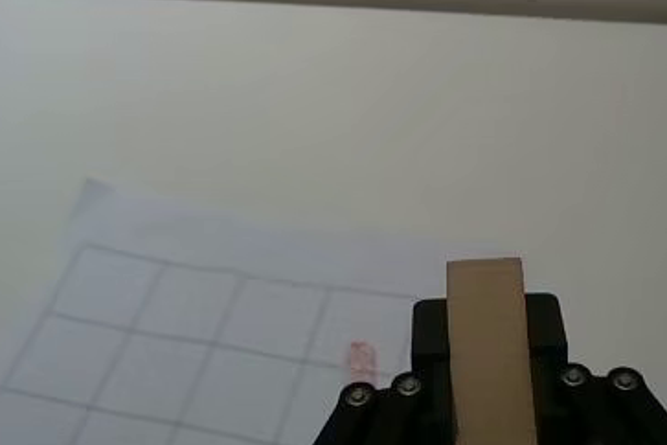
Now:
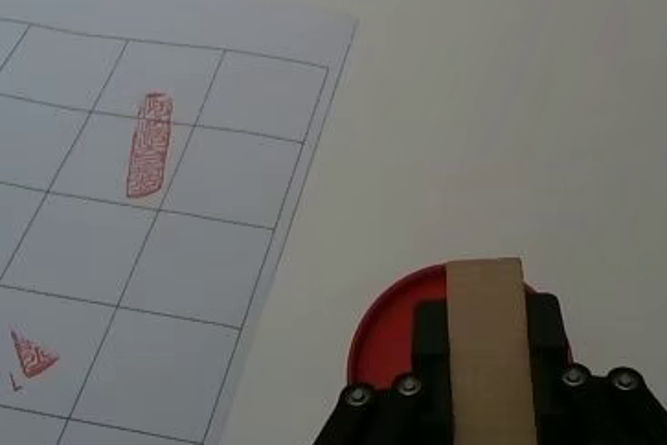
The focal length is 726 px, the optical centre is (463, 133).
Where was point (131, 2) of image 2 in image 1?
[327, 249]
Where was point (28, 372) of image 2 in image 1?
out of view
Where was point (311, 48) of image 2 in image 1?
hidden
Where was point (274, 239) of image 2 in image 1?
out of view
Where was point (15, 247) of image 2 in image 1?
out of view
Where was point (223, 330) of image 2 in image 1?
out of view
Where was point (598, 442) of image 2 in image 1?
on the gripper
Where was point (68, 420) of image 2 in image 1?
out of view
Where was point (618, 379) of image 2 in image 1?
on the gripper
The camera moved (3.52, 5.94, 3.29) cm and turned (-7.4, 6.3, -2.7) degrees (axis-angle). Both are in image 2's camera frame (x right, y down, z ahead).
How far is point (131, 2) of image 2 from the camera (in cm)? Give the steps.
In image 1: (327, 249)
Lens distortion: small
Corrected for the turn = (327, 249) rotated by (7.4, -6.3, 2.7) degrees = (241, 148)
Parallax in y = 148 - 2 = 146 px
Pixels from centre = 148 - 133 = 15 px
Depth = (focal length * move down - pixels from centre * move ahead) / parallax = (726 * 5.94 - 15 * 3.29) / 146 = (4312.44 - 49.35) / 146 = 4263.09 / 146 = 29.2 cm
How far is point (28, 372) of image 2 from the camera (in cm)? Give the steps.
In image 1: out of view, so can't triangulate
Estimated depth: about 21.6 cm
